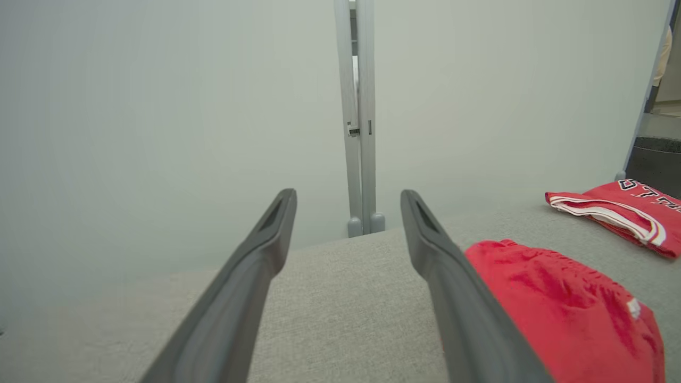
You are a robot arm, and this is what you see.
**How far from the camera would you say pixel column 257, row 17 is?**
20.1 inches

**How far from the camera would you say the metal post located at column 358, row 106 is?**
24.7 inches

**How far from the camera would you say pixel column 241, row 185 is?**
24.6 inches

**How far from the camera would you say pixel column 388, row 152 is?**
26.9 inches

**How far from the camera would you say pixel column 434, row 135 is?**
27.4 inches

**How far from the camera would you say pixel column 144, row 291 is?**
13.2 inches

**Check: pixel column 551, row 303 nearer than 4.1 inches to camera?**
Nope

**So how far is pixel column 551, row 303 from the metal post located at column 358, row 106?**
21.0 inches

